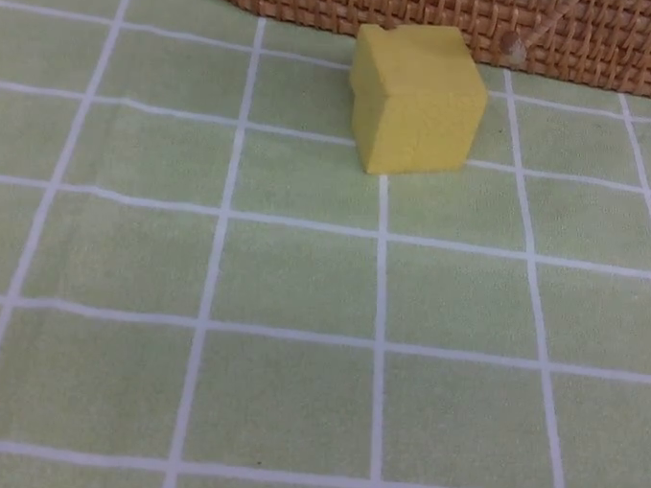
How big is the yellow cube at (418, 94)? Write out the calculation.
Real size ≈ 4.8 cm
Edge pixels: (418, 26), (418, 172)
Size in pixels = 172 - 26 = 146 px
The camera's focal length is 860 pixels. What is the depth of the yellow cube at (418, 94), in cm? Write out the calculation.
Depth = focal length × real size / size in pixels = 860 × 4.8 / 146 = 28.3 cm
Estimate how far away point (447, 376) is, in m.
0.238
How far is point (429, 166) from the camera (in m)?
0.291
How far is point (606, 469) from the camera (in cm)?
23.1
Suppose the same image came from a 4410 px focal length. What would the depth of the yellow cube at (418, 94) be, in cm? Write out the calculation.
Depth = focal length × real size / size in pixels = 4410 × 4.8 / 146 = 145.0 cm
